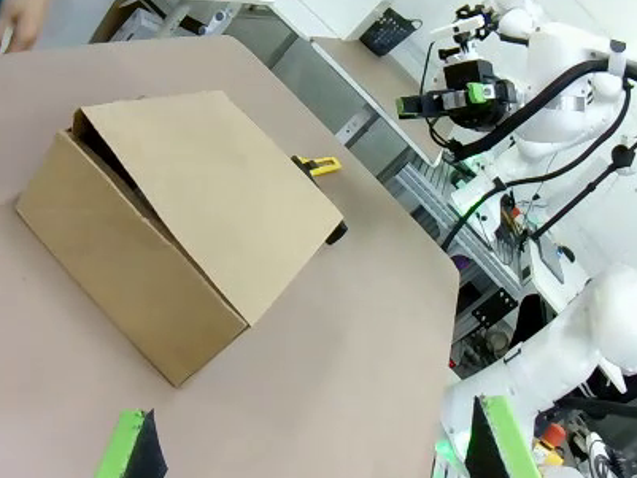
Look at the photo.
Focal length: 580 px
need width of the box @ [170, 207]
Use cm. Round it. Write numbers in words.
Nineteen centimetres
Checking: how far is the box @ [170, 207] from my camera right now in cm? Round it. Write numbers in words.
Thirty-nine centimetres
